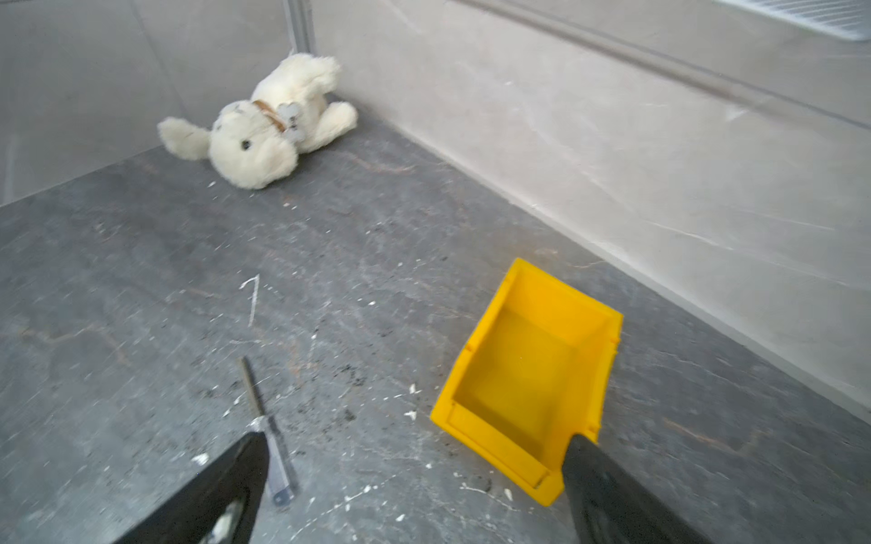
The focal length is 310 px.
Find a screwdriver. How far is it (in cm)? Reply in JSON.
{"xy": [276, 484], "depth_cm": 27.4}
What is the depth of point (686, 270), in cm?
42.8
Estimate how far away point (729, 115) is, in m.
0.32
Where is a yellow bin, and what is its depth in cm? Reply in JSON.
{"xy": [521, 395], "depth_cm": 33.6}
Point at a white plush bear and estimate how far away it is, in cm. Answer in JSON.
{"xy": [276, 125], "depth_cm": 44.2}
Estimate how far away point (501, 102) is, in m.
0.47
